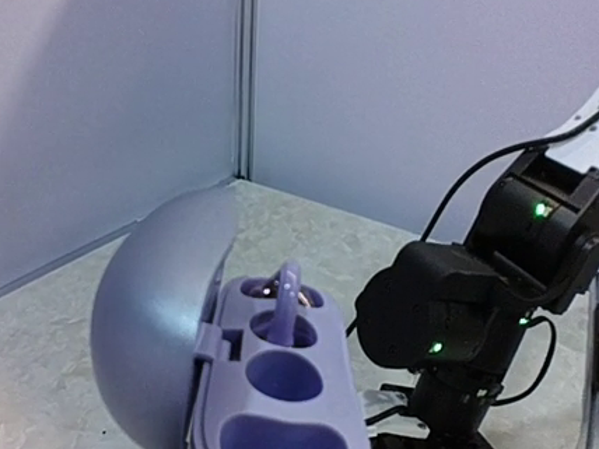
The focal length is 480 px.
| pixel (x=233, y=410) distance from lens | 7 cm |
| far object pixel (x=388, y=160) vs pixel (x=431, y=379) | pixel (x=388, y=160) |
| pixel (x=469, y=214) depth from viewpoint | 82 cm |
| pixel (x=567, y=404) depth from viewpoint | 46 cm |
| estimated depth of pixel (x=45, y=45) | 55 cm |
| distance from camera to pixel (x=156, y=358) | 7 cm |
